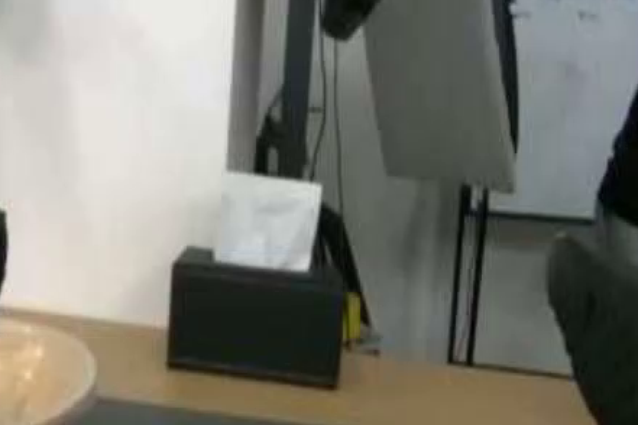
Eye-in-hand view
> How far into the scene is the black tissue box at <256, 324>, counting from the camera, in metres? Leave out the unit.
0.792
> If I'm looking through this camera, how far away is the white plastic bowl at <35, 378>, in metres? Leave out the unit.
0.588
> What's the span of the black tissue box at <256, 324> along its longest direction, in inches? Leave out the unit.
7.6
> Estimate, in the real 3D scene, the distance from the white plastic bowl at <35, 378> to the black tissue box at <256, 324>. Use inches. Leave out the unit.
11.2
